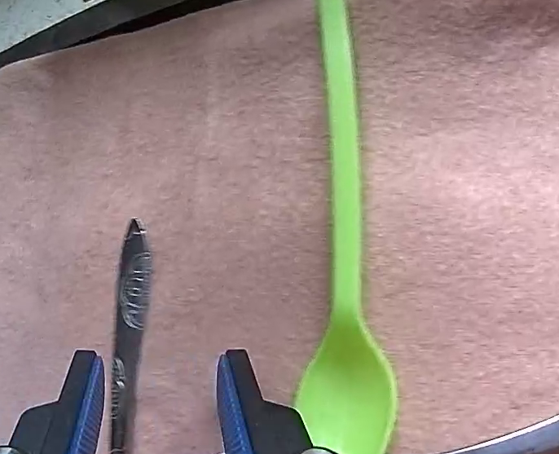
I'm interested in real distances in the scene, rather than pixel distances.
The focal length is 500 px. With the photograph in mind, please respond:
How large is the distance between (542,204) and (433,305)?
0.036m

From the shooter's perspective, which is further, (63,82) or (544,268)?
(63,82)

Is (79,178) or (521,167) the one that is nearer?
(521,167)

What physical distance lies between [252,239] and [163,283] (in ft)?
0.105

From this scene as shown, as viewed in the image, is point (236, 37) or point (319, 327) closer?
point (319, 327)

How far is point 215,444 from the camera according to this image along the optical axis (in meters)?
0.134

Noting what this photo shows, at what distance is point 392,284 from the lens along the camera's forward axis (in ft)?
0.400

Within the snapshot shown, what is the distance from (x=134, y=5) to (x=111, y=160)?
9.4 centimetres

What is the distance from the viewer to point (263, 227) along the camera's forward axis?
139mm

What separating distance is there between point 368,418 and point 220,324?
0.050 meters

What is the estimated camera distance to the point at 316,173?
0.137 metres

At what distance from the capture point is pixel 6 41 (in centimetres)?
26.6

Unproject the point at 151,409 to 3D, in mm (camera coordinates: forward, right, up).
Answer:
(144, -38, -56)

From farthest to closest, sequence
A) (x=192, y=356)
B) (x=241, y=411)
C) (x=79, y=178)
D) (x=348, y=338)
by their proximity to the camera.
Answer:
(x=79, y=178) > (x=192, y=356) > (x=348, y=338) > (x=241, y=411)

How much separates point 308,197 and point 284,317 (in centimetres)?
3.2

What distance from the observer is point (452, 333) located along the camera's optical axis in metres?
0.114

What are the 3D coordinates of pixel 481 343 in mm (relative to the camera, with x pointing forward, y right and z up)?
(110, 49, -26)

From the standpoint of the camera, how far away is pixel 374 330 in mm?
122

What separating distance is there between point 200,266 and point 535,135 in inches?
3.92

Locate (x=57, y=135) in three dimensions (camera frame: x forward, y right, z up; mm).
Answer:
(192, -91, 39)

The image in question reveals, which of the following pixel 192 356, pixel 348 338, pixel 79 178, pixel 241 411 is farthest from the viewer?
pixel 79 178

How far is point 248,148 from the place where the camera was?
147mm

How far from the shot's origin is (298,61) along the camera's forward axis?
0.474 ft
